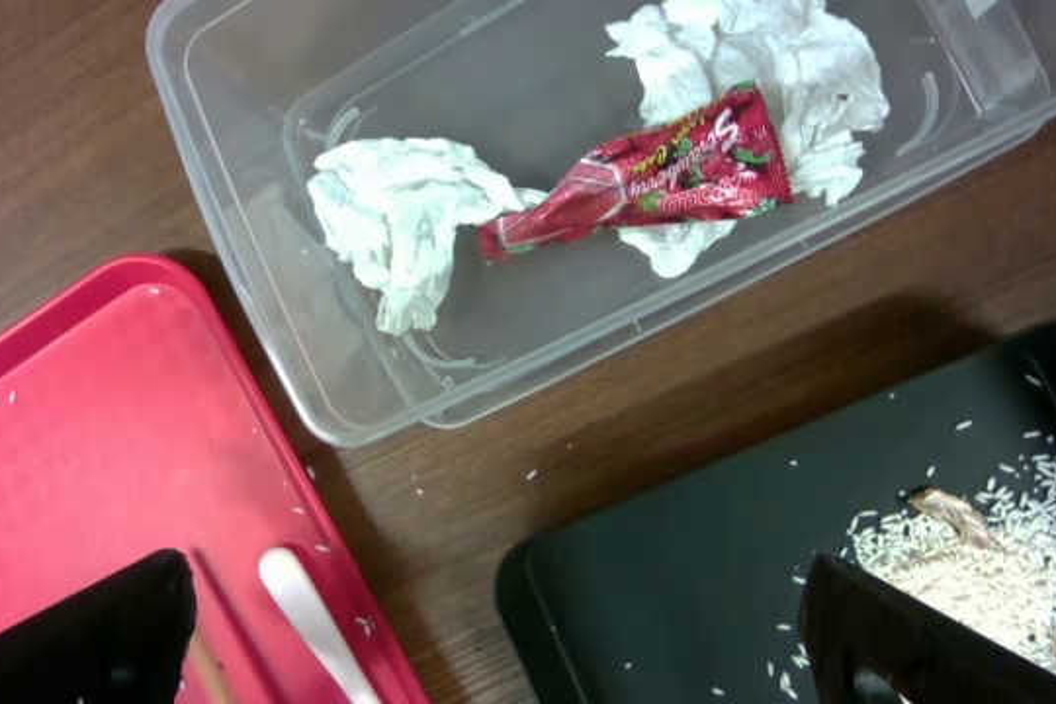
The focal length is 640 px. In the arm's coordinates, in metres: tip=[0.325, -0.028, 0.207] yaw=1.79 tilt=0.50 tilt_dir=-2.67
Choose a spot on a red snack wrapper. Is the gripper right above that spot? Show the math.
Red snack wrapper: at (695, 169)
Where the gripper would land: (558, 446)
Gap right in the picture: about 0.059 m
Gap up in the picture: about 0.122 m
Picture right, in the arm's axes = (cos(yaw), sin(yaw)) = (cos(1.79), sin(1.79)) = (-0.217, 0.976)
Picture up, in the arm's axes = (-sin(yaw), cos(yaw)) = (-0.976, -0.217)
Move = gap right * picture right + gap up * picture up = 0.059 * (-0.217, 0.976) + 0.122 * (-0.976, -0.217) = (-0.132, 0.031) m
New position = tip + move = (0.325, -0.028) + (-0.132, 0.031) = (0.193, 0.003) m
Distance to move = sqrt((-0.132)^2 + 0.031^2) = 0.136 m
Lined up (within 0.02 m)? 0.136 >= 0.02, so no
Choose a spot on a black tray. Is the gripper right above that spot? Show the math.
Black tray: at (648, 595)
Where the gripper would land: (558, 446)
Gap right in the picture: about 0.043 m
Gap up in the picture: about -0.069 m
Picture right, in the arm's axes = (cos(yaw), sin(yaw)) = (cos(1.79), sin(1.79)) = (-0.217, 0.976)
Picture up, in the arm's axes = (-sin(yaw), cos(yaw)) = (-0.976, -0.217)
Move = gap right * picture right + gap up * picture up = 0.043 * (-0.217, 0.976) + (-0.069) * (-0.976, -0.217) = (0.058, 0.057) m
New position = tip + move = (0.325, -0.028) + (0.058, 0.057) = (0.383, 0.029) m
Distance to move = sqrt(0.058^2 + 0.057^2) = 0.081 m
Lined up (within 0.02 m)? 0.081 >= 0.02, so no
